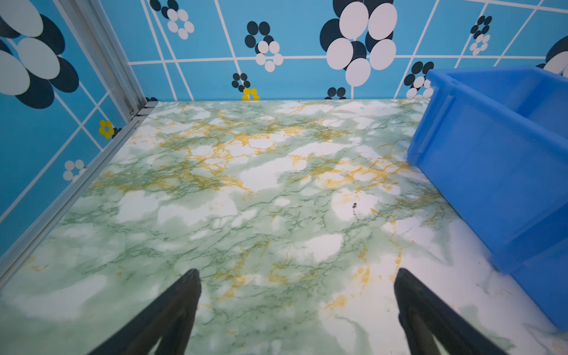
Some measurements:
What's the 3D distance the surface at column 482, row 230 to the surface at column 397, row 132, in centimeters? 18.1 cm
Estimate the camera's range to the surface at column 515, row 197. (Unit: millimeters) 175 mm
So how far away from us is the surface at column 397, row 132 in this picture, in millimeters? 343 mm
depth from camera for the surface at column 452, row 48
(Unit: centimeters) 42.3 cm
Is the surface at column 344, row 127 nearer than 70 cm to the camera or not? Yes
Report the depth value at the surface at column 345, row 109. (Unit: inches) 15.4 in
